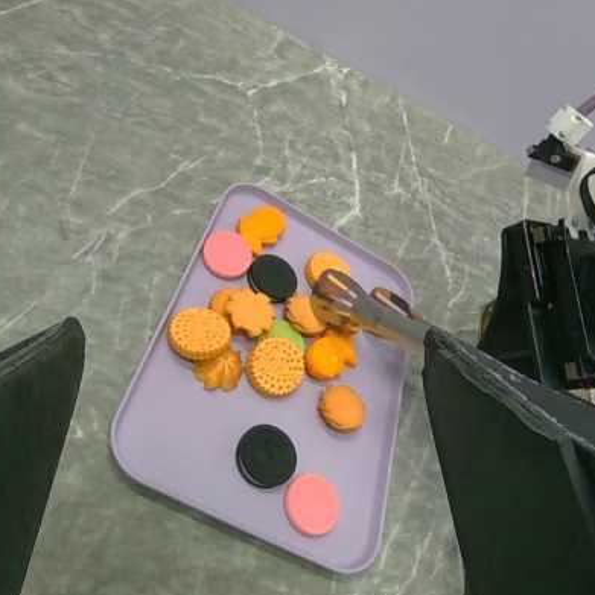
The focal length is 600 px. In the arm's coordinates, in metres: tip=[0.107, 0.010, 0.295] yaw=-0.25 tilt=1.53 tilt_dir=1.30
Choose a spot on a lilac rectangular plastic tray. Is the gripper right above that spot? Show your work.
Lilac rectangular plastic tray: pixel (177, 431)
Going straight down, the gripper lands at: (41, 548)
Error right in the picture ≈ 0.075 m
Error up in the picture ≈ 0.086 m
Picture right, in the arm's axes = (cos(yaw), sin(yaw)) = (cos(-0.25), sin(-0.25)) = (0.969, -0.247)
Picture up, in the arm's axes = (-sin(yaw), cos(yaw)) = (0.247, 0.969)
Move = error right × picture right + error up × picture up = 0.075 × (0.969, -0.247) + 0.086 × (0.247, 0.969) = (0.094, 0.065) m
Target = tip + move = (0.107, 0.010) + (0.094, 0.065) = (0.201, 0.075) m
Length of the move = √(0.094² + 0.065²) = 0.114 m
Lined up (within 0.02 m)? 0.114 ≥ 0.02, so no
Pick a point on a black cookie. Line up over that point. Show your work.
Black cookie: pixel (265, 451)
Going straight down, the gripper lands at: (41, 548)
Error right in the picture ≈ 0.141 m
Error up in the picture ≈ 0.079 m
Picture right, in the arm's axes = (cos(yaw), sin(yaw)) = (cos(-0.25), sin(-0.25)) = (0.969, -0.247)
Picture up, in the arm's axes = (-sin(yaw), cos(yaw)) = (0.247, 0.969)
Move = error right × picture right + error up × picture up = 0.141 × (0.969, -0.247) + 0.079 × (0.247, 0.969) = (0.156, 0.042) m
Target = tip + move = (0.107, 0.010) + (0.156, 0.042) = (0.263, 0.052) m
Length of the move = √(0.156² + 0.042²) = 0.162 m
Already lined up (within 0.02 m)? 0.162 ≥ 0.02, so no
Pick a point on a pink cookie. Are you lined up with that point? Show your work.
Pink cookie: pixel (227, 256)
Going straight down, the gripper lands at: (41, 548)
Error right in the picture ≈ 0.099 m
Error up in the picture ≈ 0.246 m
Picture right, in the arm's axes = (cos(yaw), sin(yaw)) = (cos(-0.25), sin(-0.25)) = (0.969, -0.247)
Picture up, in the arm's axes = (-sin(yaw), cos(yaw)) = (0.247, 0.969)
Move = error right × picture right + error up × picture up = 0.099 × (0.969, -0.247) + 0.246 × (0.247, 0.969) = (0.157, 0.214) m
Target = tip + move = (0.107, 0.010) + (0.157, 0.214) = (0.264, 0.224) m
Length of the move = √(0.157² + 0.214²) = 0.265 m
Lined up (within 0.02 m)? 0.265 ≥ 0.02, so no
